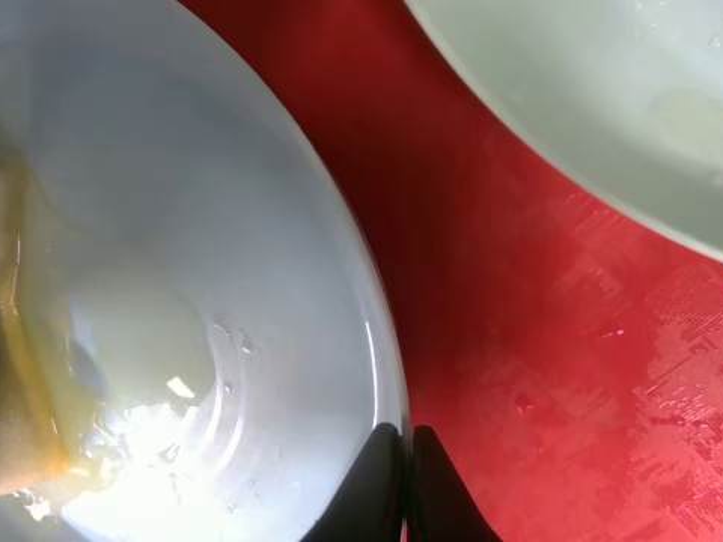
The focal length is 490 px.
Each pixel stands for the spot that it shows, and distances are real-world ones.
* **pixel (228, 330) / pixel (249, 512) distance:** 5 cm.
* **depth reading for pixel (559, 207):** 9 cm.
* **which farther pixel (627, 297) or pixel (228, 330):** Pixel (228, 330).
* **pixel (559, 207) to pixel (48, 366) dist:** 15 cm.
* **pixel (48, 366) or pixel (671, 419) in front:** Pixel (671, 419).
